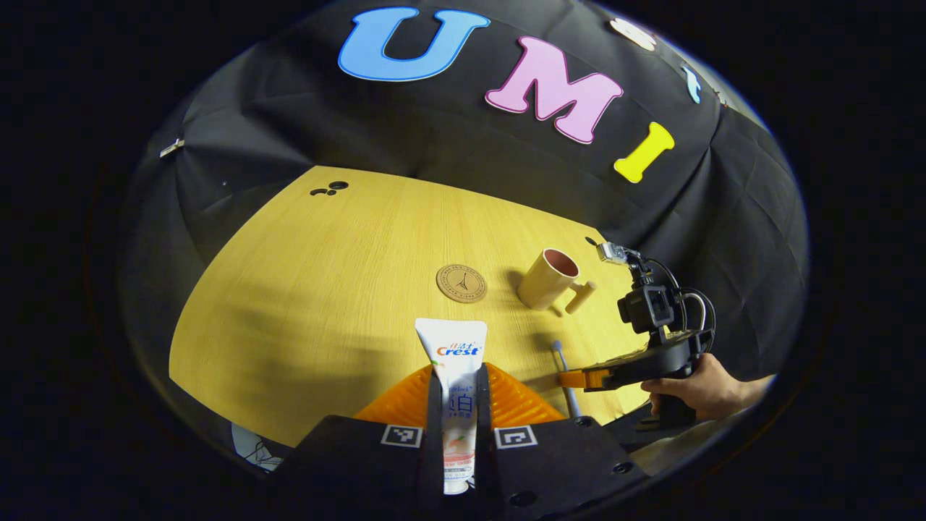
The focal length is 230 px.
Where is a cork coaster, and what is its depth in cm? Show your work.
Location: (461, 283)
Edges: (437, 274), (484, 293)
Size in the image = √((484 - 437)² + (293 - 274)²) = 51 px
Physical size ≈ 9.2 cm
Depth = focal length × physical size / size in the image = 230 × 9.2 / 51 = 41.5 cm
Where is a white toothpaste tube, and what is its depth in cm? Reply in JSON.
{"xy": [451, 337], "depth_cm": 12.6}
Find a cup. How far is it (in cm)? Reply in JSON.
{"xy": [551, 276], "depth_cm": 36.0}
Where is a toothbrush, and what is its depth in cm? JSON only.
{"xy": [558, 344], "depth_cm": 35.8}
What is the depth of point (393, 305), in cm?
32.7
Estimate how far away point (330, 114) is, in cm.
40.1
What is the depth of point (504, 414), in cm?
8.2
